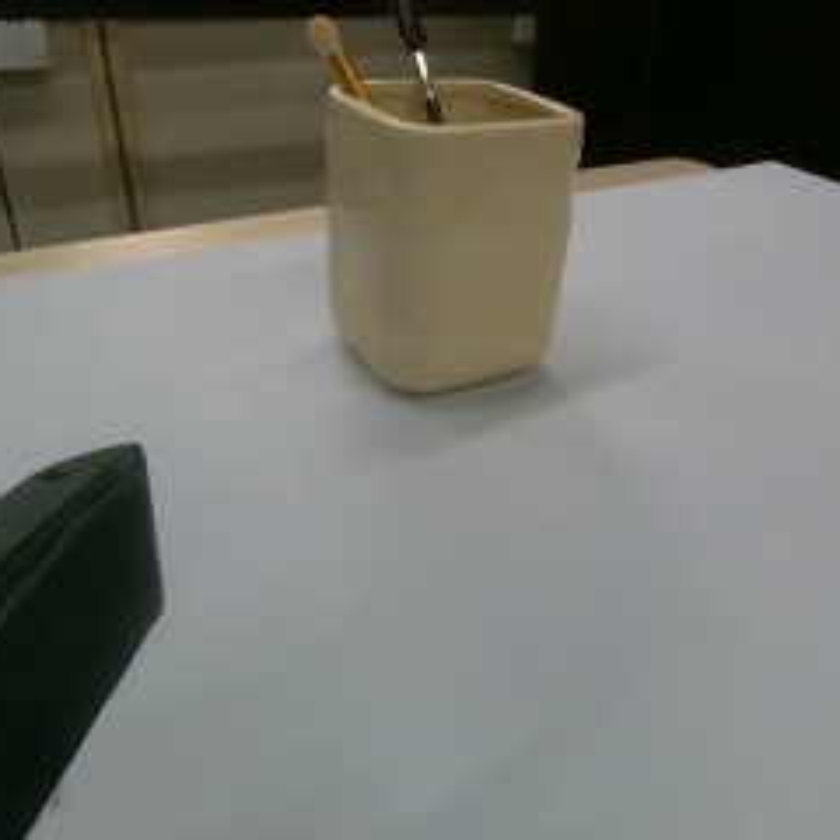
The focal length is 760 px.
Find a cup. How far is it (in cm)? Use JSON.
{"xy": [449, 194], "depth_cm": 26.5}
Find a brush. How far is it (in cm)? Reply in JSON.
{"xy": [323, 40], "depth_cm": 29.0}
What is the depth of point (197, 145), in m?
1.439
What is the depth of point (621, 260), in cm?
45.9
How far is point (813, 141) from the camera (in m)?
1.205
